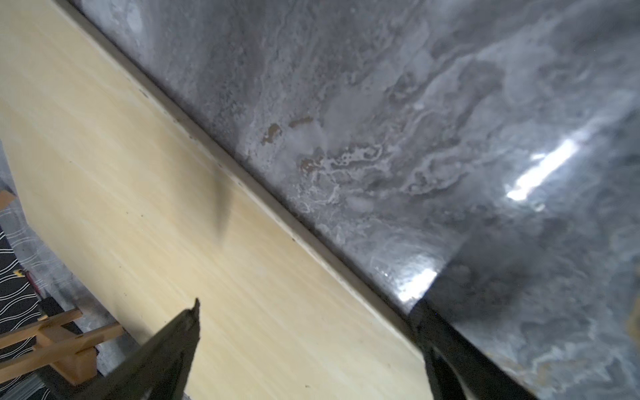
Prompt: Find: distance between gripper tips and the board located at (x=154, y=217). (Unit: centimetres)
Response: I estimate 12.2 centimetres.

